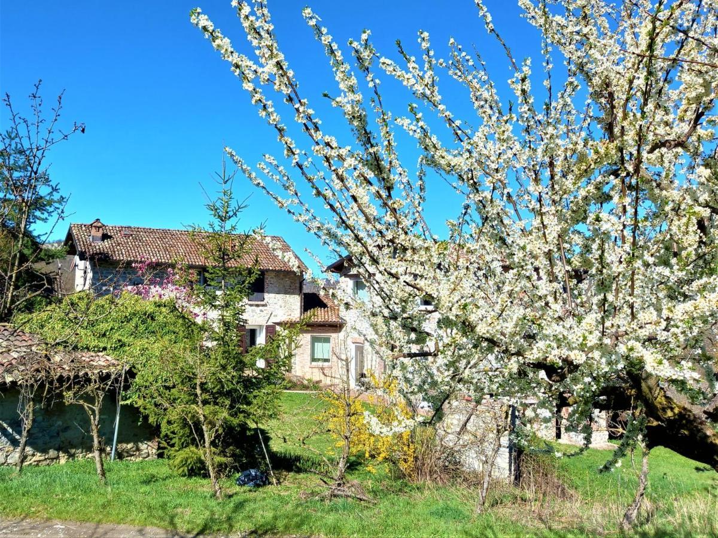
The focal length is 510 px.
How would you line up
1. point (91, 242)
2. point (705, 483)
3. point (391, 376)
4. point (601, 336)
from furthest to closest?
1. point (91, 242)
2. point (705, 483)
3. point (391, 376)
4. point (601, 336)

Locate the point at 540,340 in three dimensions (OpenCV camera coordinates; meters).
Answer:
(0.97, 0.38, 2.71)

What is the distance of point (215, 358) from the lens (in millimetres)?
9672

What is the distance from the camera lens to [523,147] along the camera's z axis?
11.8 feet

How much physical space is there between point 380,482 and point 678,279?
27.2ft

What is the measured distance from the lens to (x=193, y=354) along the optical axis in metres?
9.19

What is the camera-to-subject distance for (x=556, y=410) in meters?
3.71

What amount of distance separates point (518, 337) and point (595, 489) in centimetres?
833

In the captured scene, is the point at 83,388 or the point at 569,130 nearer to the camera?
the point at 569,130

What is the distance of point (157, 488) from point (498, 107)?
8294 mm

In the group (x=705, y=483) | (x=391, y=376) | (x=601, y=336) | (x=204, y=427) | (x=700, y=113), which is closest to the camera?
(x=601, y=336)

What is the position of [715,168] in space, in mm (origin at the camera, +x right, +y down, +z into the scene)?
(2201, -623, 3137)

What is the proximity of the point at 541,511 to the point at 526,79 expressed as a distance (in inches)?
267

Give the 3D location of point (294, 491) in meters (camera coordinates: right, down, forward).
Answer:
(-1.16, 4.03, 9.19)

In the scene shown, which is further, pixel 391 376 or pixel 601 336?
pixel 391 376

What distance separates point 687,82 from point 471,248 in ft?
5.35

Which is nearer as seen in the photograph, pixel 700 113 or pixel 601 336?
pixel 601 336

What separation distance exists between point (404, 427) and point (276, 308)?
22.8m

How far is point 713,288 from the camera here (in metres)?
2.53

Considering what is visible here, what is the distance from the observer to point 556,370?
3102 millimetres

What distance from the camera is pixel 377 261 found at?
3162 mm

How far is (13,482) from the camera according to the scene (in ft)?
27.0

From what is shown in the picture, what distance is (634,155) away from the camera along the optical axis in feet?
9.64
